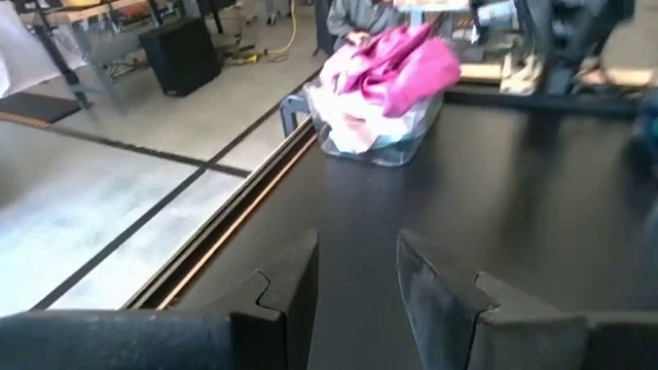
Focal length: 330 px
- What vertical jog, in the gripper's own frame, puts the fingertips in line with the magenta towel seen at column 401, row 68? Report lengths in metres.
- Move the gripper 0.054 m up.
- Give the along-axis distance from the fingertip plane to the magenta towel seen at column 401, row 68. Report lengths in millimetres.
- 424 mm along the approach axis.
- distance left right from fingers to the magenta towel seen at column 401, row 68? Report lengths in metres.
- Roughly 0.092 m to the right.
